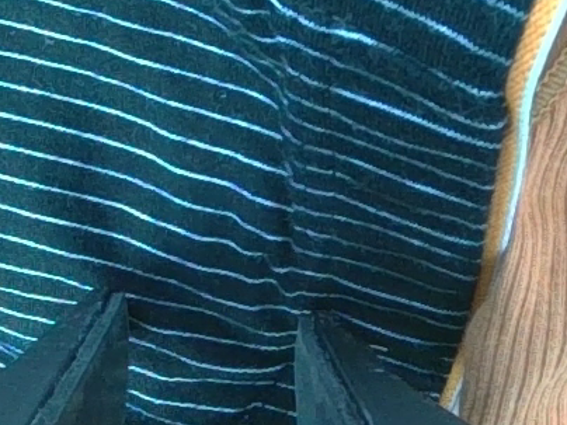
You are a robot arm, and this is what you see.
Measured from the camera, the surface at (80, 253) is 14.7 cm away.
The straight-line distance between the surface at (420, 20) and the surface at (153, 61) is 4.2 cm.
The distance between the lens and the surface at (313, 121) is 12.8 cm.
